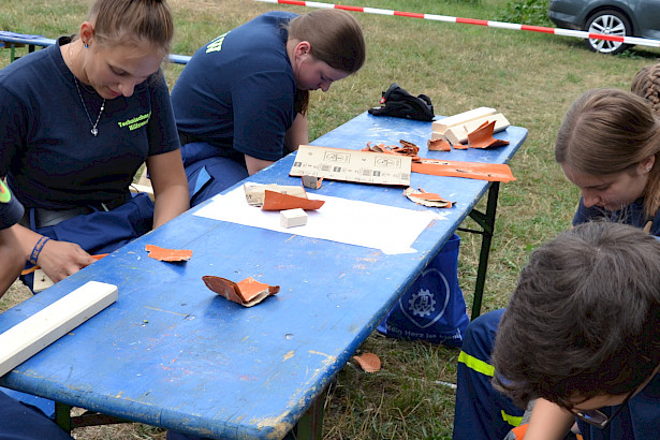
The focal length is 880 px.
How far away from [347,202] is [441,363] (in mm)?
1407

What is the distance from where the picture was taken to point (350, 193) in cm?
296

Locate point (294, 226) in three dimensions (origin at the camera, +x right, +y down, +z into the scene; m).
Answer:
(-0.10, 0.02, 2.54)

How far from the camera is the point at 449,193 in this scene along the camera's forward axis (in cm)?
299

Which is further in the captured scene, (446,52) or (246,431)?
(446,52)

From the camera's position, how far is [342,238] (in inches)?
97.9

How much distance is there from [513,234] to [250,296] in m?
3.74

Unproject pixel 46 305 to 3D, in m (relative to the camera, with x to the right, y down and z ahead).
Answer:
(-0.63, 0.19, 1.91)

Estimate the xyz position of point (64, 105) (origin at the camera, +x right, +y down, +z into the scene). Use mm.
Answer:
(-828, -355, 2723)

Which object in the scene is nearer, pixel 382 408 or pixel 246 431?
pixel 246 431

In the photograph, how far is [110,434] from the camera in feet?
10.5

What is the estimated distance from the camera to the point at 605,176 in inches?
98.3

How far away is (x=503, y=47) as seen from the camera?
12818mm

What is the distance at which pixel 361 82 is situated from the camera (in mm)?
9427

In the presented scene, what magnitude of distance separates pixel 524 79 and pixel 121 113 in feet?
28.1

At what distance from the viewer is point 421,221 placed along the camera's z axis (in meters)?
2.69

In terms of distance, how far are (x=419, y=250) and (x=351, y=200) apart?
0.50 m

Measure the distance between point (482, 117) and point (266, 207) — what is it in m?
1.67

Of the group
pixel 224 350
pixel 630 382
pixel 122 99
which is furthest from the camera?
pixel 122 99

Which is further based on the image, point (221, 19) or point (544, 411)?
point (221, 19)

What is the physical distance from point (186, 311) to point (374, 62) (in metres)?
9.06

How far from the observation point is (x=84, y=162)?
9.21ft

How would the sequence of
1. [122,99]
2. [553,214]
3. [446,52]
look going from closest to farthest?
1. [122,99]
2. [553,214]
3. [446,52]
